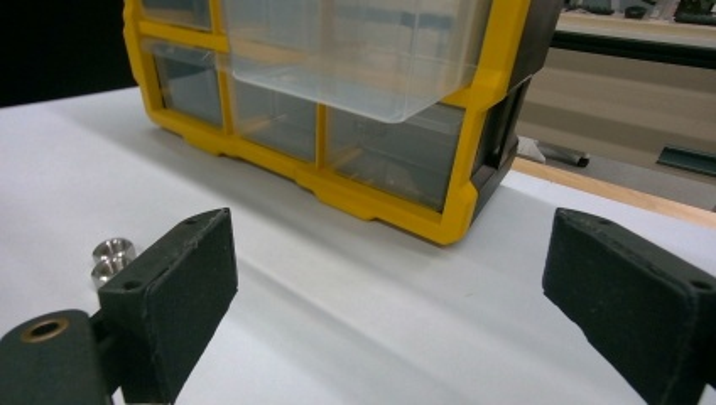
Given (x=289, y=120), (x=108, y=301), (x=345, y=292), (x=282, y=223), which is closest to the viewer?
(x=108, y=301)

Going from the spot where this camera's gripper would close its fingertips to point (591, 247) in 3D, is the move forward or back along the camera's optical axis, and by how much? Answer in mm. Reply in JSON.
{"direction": "back", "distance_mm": 43}

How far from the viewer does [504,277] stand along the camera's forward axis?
25.3cm

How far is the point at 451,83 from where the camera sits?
0.197 meters

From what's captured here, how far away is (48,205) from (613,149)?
138.8 cm

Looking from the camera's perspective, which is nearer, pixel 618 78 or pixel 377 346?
pixel 377 346

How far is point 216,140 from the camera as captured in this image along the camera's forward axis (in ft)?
1.227

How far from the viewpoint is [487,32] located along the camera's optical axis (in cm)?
20.1

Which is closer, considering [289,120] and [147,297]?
[147,297]

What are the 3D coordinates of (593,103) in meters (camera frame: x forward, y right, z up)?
(1.138, 0.738, 0.308)

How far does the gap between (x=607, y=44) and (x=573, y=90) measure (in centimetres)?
33.1

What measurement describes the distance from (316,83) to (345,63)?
0.063 feet

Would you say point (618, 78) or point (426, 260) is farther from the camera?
point (618, 78)

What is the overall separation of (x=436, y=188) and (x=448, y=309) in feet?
0.285

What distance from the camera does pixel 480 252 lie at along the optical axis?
276mm

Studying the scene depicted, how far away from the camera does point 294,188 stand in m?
0.339

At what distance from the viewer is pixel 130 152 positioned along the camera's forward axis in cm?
38.1

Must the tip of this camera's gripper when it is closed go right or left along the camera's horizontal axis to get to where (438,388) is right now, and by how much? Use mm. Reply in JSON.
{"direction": "right", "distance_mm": 31}

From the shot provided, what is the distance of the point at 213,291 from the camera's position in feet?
0.281

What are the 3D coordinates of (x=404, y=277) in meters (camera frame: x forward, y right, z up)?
(0.247, 0.032, -0.051)

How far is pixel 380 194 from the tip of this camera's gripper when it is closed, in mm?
179

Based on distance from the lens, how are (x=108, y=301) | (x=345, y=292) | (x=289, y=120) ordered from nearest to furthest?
(x=108, y=301) < (x=345, y=292) < (x=289, y=120)

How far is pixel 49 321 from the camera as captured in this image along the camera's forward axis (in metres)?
0.063

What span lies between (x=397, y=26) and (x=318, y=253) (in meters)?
0.161

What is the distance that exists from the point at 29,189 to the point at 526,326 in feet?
1.307

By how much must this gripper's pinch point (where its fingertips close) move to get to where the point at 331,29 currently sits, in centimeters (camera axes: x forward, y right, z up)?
(5.7, -2.1, 8.6)

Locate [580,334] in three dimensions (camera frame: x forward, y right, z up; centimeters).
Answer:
(21.3, 13.0, -7.8)
